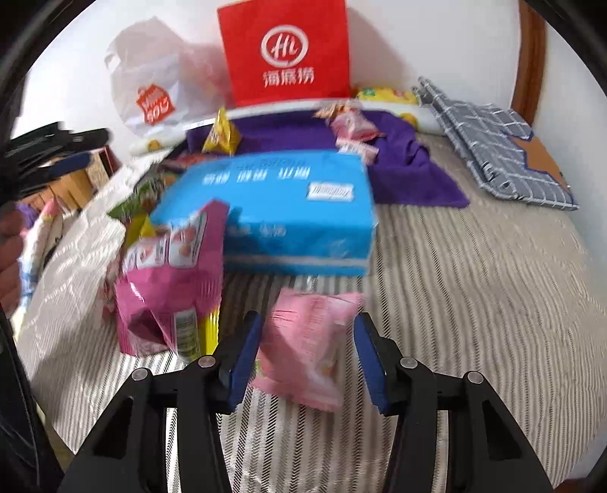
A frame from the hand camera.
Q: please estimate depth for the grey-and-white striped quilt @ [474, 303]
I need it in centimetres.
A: approximately 14 cm
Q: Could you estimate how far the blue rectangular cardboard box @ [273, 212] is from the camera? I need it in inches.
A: approximately 5 in
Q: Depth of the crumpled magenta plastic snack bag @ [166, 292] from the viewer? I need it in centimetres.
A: approximately 10 cm
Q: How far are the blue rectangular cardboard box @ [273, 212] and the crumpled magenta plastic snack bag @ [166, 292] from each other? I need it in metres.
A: approximately 0.07 m
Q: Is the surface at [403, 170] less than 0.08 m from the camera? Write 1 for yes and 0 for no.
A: 0
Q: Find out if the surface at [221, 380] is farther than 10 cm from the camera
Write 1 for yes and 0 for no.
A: 0
